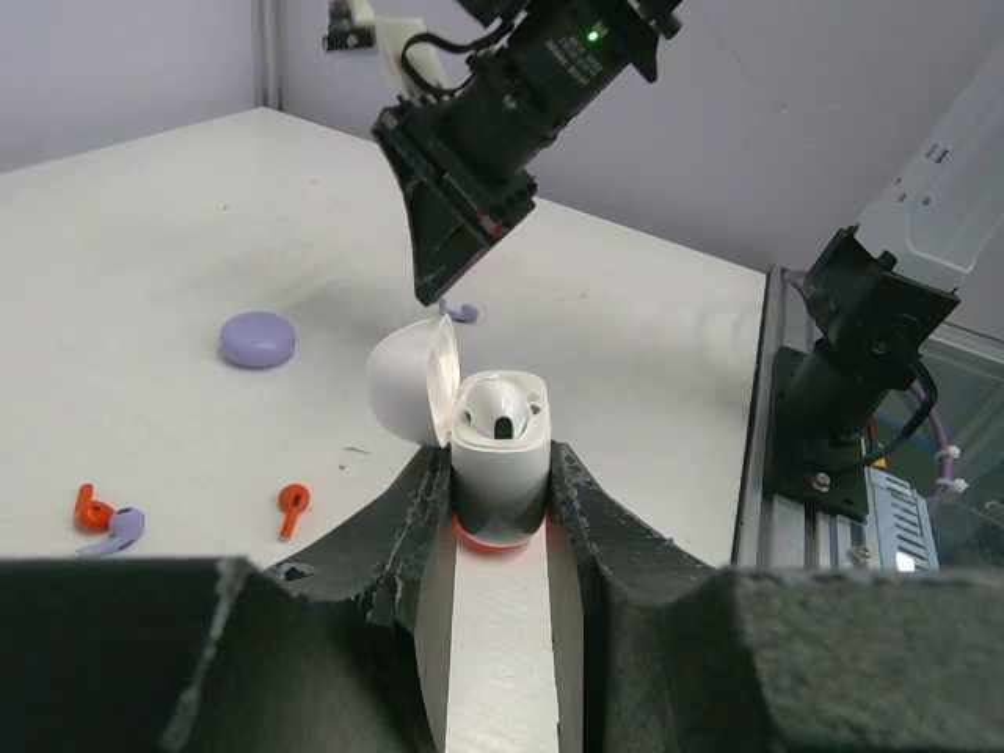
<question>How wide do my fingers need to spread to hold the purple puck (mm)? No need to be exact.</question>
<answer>I'd estimate 48 mm.</answer>
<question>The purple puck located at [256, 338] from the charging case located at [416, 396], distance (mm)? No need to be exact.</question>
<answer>Approximately 335 mm.</answer>
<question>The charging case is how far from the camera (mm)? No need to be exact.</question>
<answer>Maybe 122 mm.</answer>
